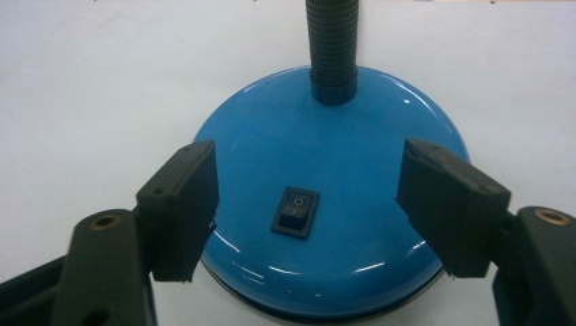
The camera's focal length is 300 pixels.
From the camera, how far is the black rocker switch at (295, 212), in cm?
11.9 cm.
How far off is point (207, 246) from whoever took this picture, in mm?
124 mm.
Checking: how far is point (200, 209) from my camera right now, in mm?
84 mm.
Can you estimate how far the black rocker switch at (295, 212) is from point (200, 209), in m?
0.045 m.
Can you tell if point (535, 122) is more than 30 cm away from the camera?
No.
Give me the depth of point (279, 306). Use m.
0.114 m.
